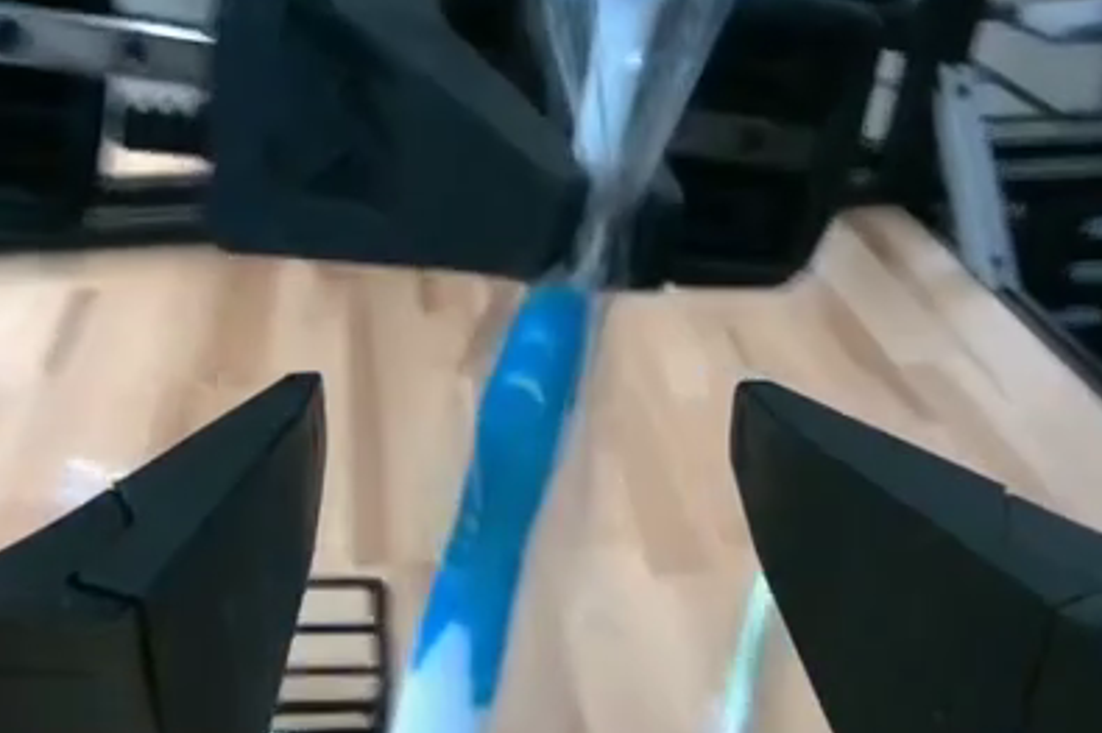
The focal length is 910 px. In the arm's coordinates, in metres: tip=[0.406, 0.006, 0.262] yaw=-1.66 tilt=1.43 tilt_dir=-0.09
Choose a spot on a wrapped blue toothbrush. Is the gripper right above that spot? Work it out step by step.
Wrapped blue toothbrush: pixel (509, 388)
Where the gripper would land: (532, 413)
Offset right in the image ≈ -0.003 m
Offset up in the image ≈ -0.004 m
Image right, in the arm's axes = (cos(yaw), sin(yaw)) = (cos(-1.66), sin(-1.66)) = (-0.089, -0.996)
Image up, in the arm's axes = (-sin(yaw), cos(yaw)) = (0.996, -0.089)
Move = offset right × image right + offset up × image up = -0.003 × (-0.089, -0.996) + (-0.004) × (0.996, -0.089) = (-0.004, 0.003) m
New position = tip + move = (0.406, 0.006) + (-0.004, 0.003) = (0.402, 0.009) m
Length of the move = √((-0.004)² + 0.003²) = 0.005 m
Lined up (within 0.02 m)? 0.005 < 0.02, so yes
